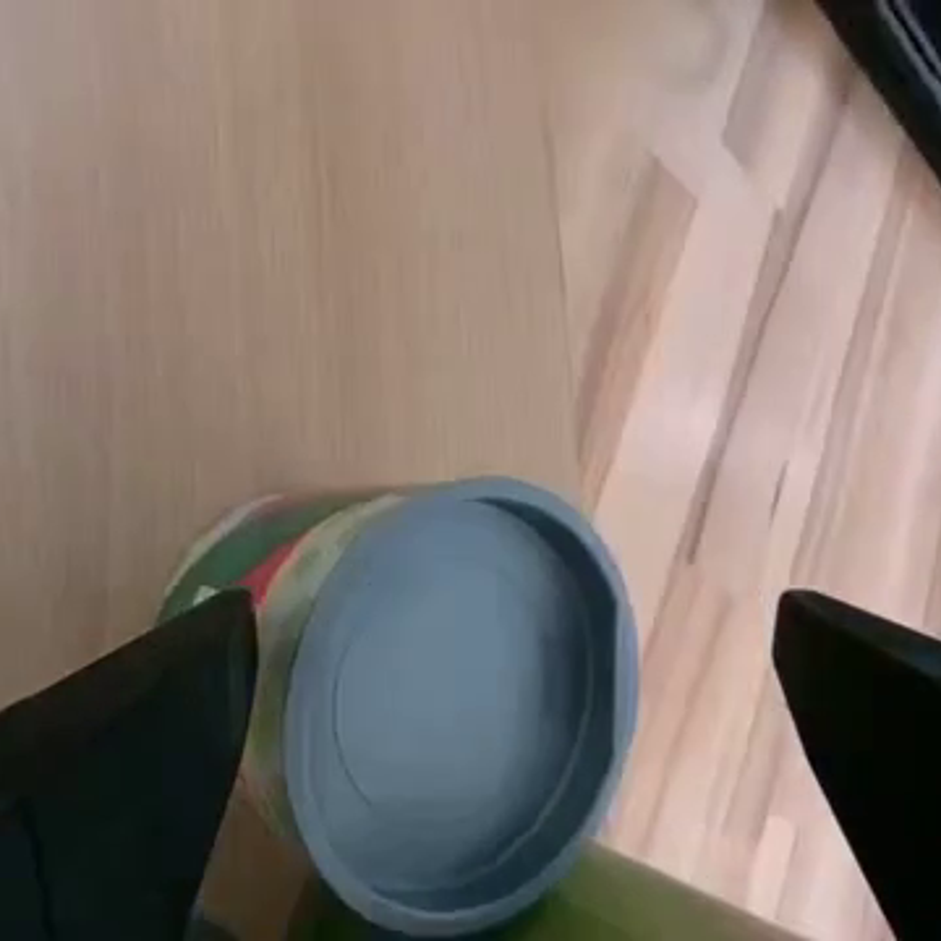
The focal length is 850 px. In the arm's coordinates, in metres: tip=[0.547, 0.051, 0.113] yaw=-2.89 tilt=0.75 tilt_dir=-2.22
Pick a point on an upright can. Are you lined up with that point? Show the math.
Upright can: at (453, 701)
Where the gripper would land if lowered straight down: (423, 608)
Error right in the image: about 0.007 m
Error up in the image: about -0.014 m
Image right, in the arm's axes = (cos(yaw), sin(yaw)) = (cos(-2.89), sin(-2.89)) = (-0.969, -0.249)
Image up, in the arm's axes = (-sin(yaw), cos(yaw)) = (0.249, -0.969)
Move = error right * image right + error up * image up = 0.007 * (-0.969, -0.249) + (-0.014) * (0.249, -0.969) = (-0.010, 0.012) m
Target = tip + move = (0.547, 0.051) + (-0.010, 0.012) = (0.537, 0.063) m
Length of the move = sqrt((-0.010)^2 + 0.012^2) = 0.016 m
Lined up (within 0.02 m)? 0.016 < 0.02, so yes
